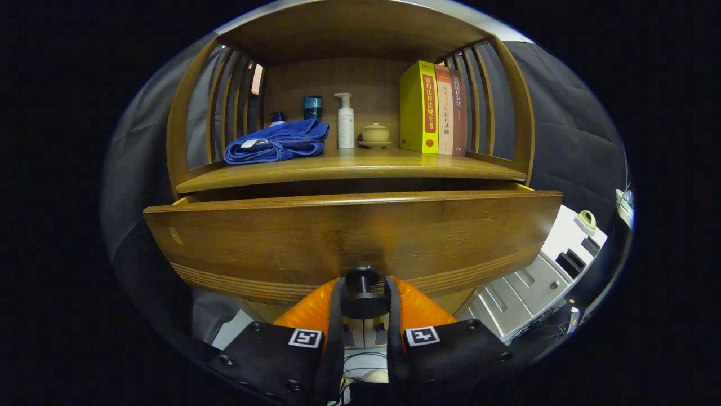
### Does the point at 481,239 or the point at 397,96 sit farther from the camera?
Comparing the point at 481,239 with the point at 397,96, the object at greater depth is the point at 397,96.

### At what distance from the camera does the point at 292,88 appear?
From the viewpoint of this photo, the point at 292,88 is 43.5cm away.

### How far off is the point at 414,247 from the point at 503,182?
The straight-line distance between the point at 503,182 and the point at 414,247 is 22.9cm.

